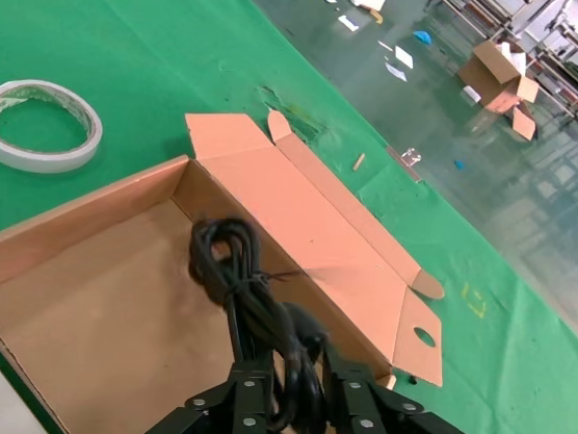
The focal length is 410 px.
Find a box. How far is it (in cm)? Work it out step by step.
Position in the image: (489, 71)
Edges: (470, 58), (518, 103)
Size in the image = √((518 − 470)² + (103 − 58)²) = 66 px
Physical size ≈ 60.5 cm
Depth = focal length × physical size ÷ size in the image = 410 × 60.5 ÷ 66 = 375.8 cm
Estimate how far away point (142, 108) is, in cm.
42.5
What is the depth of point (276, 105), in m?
0.562
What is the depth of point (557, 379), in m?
0.522
